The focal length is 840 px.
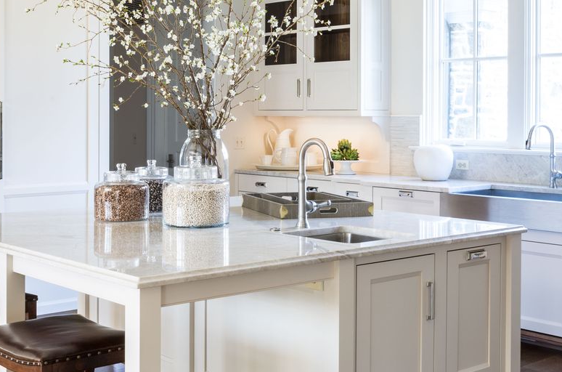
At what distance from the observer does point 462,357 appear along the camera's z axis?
3.45 meters

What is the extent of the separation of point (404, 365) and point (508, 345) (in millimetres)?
645

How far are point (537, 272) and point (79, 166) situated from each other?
292 centimetres

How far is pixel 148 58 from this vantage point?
333 cm

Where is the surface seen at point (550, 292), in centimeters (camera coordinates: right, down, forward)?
(153, 60, 492)

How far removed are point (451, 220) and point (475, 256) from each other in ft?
0.79

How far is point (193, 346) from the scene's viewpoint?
3528mm

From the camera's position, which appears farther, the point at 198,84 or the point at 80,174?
the point at 80,174

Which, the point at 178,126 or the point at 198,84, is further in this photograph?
the point at 178,126

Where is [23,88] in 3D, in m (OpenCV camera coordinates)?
(-1.62, -0.61, 5.16)

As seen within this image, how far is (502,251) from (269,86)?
11.9 ft

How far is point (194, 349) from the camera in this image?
3.52 m

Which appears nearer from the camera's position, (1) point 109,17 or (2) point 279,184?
(1) point 109,17

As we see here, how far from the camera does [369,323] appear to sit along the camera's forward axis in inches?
120

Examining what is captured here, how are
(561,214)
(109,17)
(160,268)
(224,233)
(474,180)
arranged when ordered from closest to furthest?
(160,268), (224,233), (109,17), (561,214), (474,180)

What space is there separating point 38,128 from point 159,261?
119 inches

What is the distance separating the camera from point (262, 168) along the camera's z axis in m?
6.74

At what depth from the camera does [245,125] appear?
23.2 ft

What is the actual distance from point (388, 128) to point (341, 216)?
9.23 feet

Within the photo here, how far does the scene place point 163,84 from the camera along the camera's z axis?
338cm

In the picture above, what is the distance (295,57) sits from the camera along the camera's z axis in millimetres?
6621

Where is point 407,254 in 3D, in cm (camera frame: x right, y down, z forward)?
(47, 25, 317)

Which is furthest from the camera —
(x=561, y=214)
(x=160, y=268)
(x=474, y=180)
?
(x=474, y=180)
